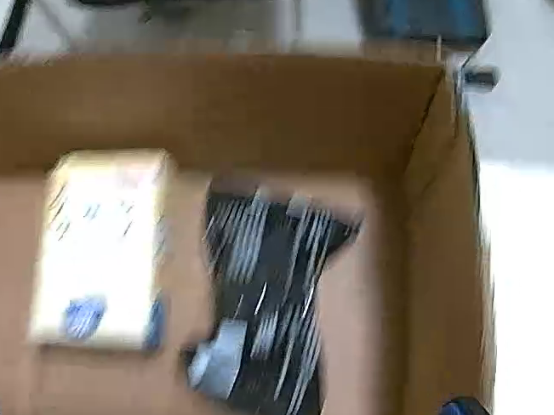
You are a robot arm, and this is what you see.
From the image, estimate how long the cream packet at pixel (105, 251) really is. I need it in millimeters. No need to be exact. Format: JSON
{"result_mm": 85}
Nearer to camera: the black packet at pixel (271, 302), or the box? Format: JSON
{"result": "box"}
From this vantage point, how far off is the cream packet at pixel (105, 251) in millimeters? No need to be exact. Format: JSON
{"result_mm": 213}
